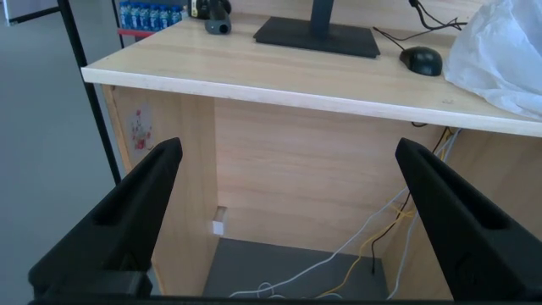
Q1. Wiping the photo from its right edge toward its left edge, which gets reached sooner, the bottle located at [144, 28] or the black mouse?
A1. the black mouse

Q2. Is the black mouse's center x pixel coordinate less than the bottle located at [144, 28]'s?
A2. no

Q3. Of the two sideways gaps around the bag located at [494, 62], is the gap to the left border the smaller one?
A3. no

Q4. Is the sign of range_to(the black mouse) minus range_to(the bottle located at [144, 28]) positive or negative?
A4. negative

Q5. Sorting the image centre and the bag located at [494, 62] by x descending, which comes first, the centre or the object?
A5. the object

